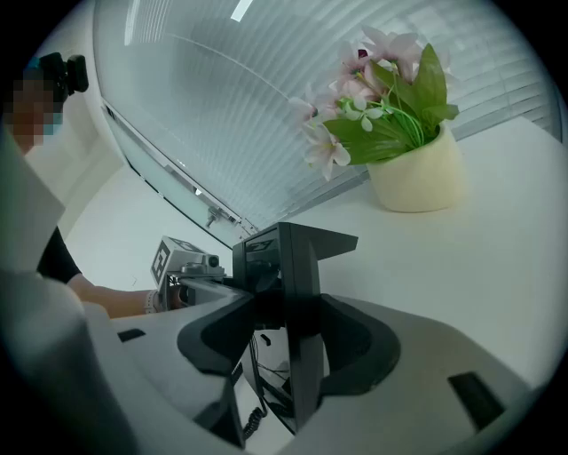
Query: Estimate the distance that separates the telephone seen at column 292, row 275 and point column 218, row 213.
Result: 68.5 cm
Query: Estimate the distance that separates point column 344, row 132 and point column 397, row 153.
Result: 5.8 cm
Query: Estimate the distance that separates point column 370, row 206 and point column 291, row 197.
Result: 26.9 cm
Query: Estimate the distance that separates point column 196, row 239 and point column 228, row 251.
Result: 38.0 cm
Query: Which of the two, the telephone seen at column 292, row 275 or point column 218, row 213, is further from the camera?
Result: point column 218, row 213
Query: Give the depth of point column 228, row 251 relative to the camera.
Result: 147.1 cm
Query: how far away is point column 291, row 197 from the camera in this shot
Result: 43.7 cm
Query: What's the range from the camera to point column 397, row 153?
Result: 10.2 cm
